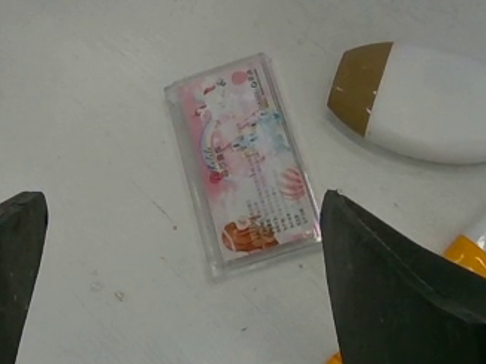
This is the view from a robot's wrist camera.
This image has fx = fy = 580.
> How far should the jaws open to grab the pink packet, in centimeters?
6.6 centimetres
> Which is farther away in this picture, the orange tube or the pink packet?
the pink packet
